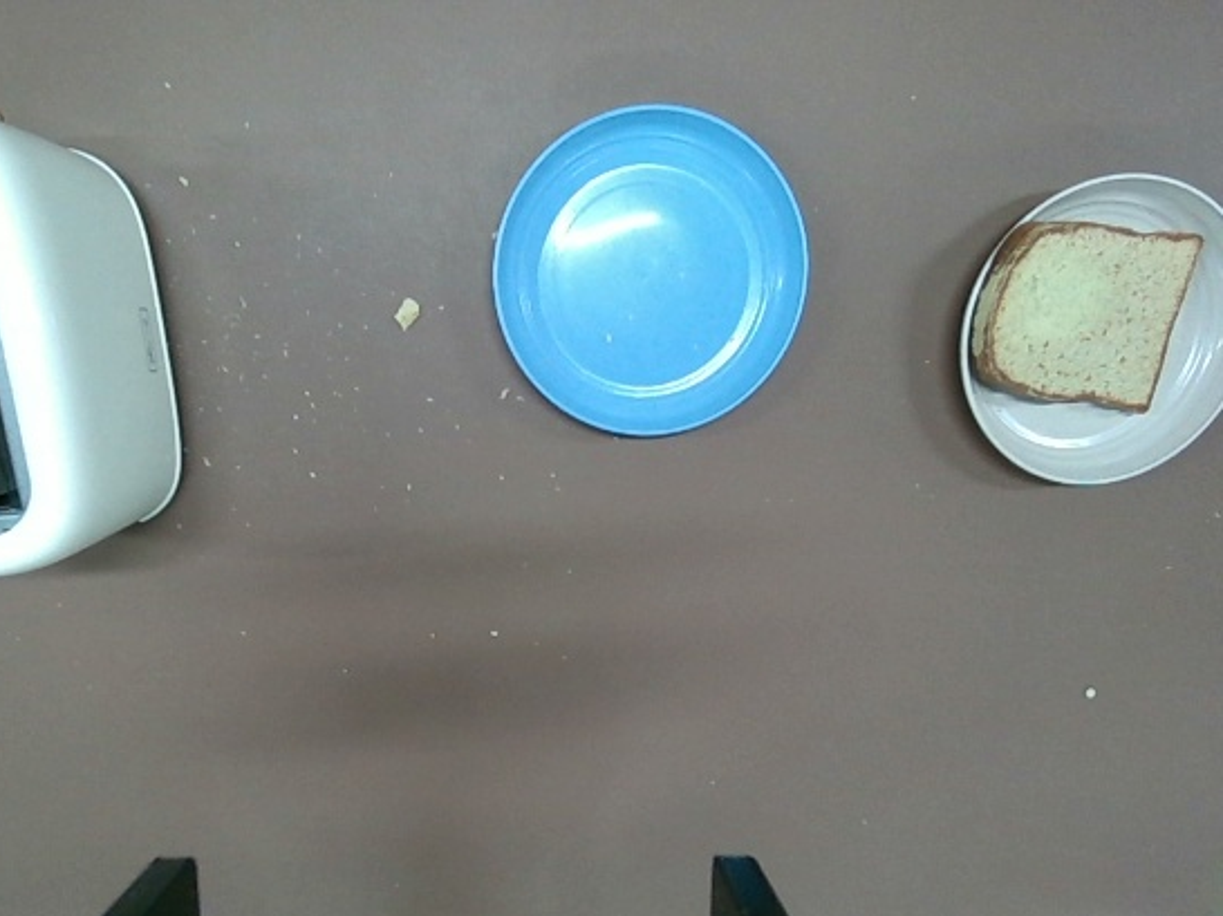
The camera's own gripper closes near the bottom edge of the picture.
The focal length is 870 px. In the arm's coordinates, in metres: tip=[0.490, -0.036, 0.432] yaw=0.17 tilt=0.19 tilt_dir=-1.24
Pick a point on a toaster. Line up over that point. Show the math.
Toaster: at (1, 240)
Spot straight below the gripper: (476, 464)
Offset right in the picture: about -0.212 m
Offset up in the picture: about 0.138 m
Picture right, in the arm's axes = (cos(yaw), sin(yaw)) = (cos(0.17), sin(0.17)) = (0.986, 0.169)
Picture up, in the arm's axes = (-sin(yaw), cos(yaw)) = (-0.169, 0.986)
Move = offset right * picture right + offset up * picture up = -0.212 * (0.986, 0.169) + 0.138 * (-0.169, 0.986) = (-0.232, 0.100) m
New position = tip + move = (0.490, -0.036) + (-0.232, 0.100) = (0.258, 0.064) m
Length of the move = sqrt((-0.232)^2 + 0.100^2) = 0.253 m
Lined up already (within 0.02 m)? 0.253 >= 0.02, so no
